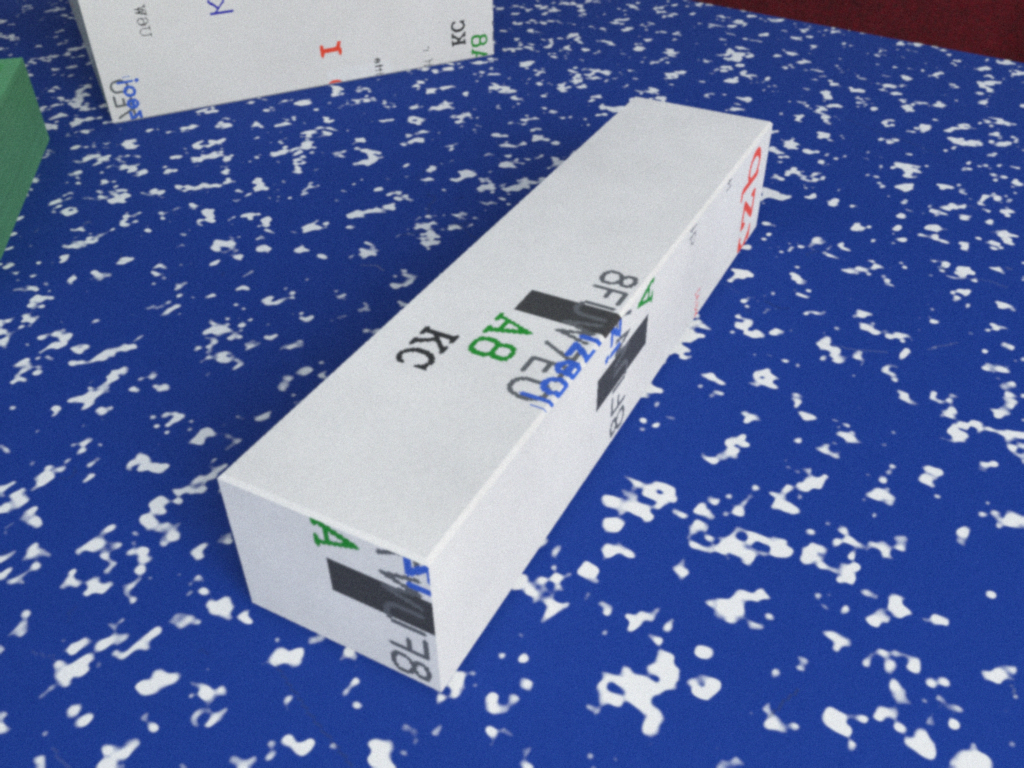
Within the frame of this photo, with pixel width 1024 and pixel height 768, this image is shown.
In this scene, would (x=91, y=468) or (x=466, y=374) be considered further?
(x=91, y=468)

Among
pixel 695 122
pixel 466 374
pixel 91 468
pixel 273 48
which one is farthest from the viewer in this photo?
pixel 273 48

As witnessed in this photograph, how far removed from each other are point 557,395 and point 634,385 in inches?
1.90

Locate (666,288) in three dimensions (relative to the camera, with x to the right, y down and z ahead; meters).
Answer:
(0.036, -0.022, 0.224)

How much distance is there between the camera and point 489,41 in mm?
409

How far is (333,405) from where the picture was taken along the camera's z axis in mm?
177

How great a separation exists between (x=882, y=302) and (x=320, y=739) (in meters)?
0.18

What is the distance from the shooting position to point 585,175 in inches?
9.77

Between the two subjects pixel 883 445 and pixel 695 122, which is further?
pixel 695 122

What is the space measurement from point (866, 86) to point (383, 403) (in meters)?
0.29

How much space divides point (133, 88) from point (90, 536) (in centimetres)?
21.9

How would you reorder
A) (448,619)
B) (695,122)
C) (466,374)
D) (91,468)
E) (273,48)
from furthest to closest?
1. (273,48)
2. (695,122)
3. (91,468)
4. (466,374)
5. (448,619)

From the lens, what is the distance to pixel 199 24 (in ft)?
1.17

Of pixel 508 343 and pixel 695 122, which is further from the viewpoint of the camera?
pixel 695 122

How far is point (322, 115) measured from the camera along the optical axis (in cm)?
36.6

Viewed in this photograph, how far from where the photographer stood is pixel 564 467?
0.636ft

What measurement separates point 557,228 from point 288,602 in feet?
0.34

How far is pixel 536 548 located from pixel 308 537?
0.05 metres

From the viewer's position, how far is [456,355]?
0.19m

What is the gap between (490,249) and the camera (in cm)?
22.0

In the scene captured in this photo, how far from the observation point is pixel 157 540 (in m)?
0.20

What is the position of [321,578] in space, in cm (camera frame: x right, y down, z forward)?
(-3.3, 3.3, 16.6)

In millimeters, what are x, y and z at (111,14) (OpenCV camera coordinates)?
(-141, -130, 341)
